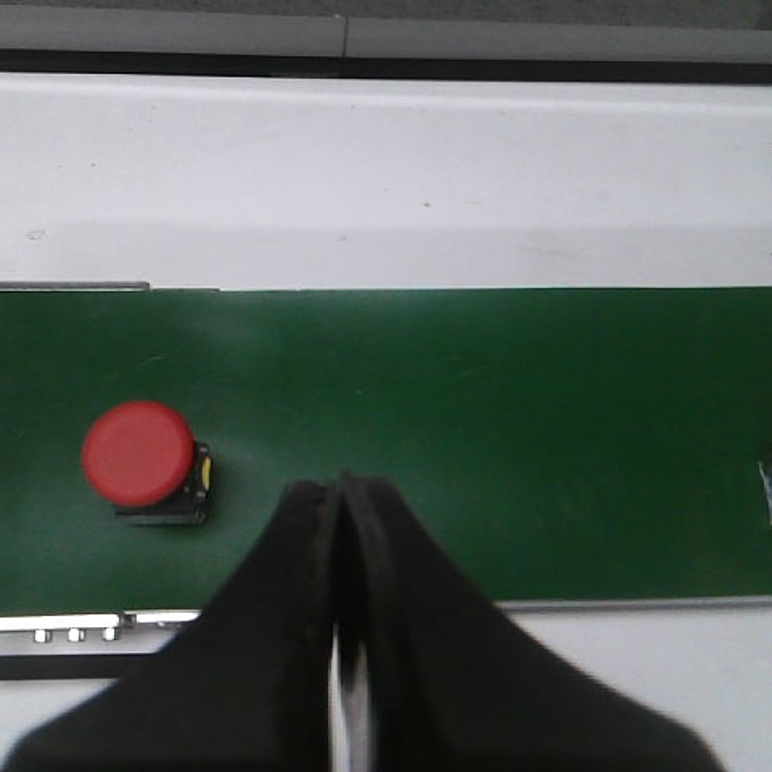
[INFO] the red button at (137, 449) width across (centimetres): 4.2
